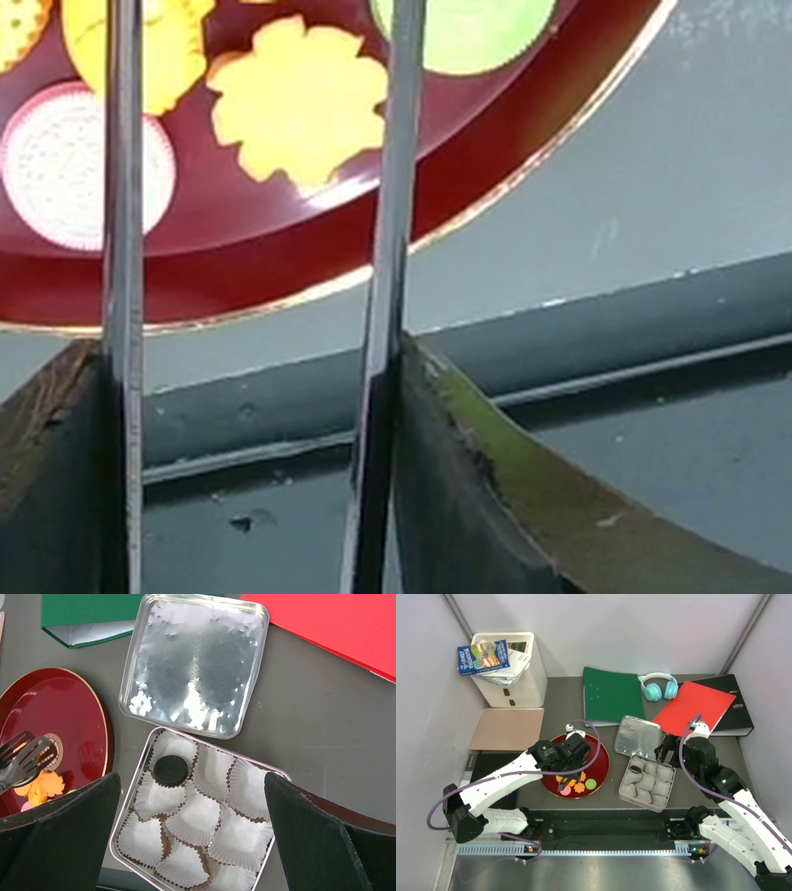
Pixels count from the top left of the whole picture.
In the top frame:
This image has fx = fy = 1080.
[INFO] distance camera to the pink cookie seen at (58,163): 10.4 in
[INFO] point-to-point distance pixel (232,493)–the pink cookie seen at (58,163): 4.7 in
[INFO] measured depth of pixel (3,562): 3.1 in
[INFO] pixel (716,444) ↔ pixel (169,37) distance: 8.0 in
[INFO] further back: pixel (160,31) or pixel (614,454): pixel (614,454)
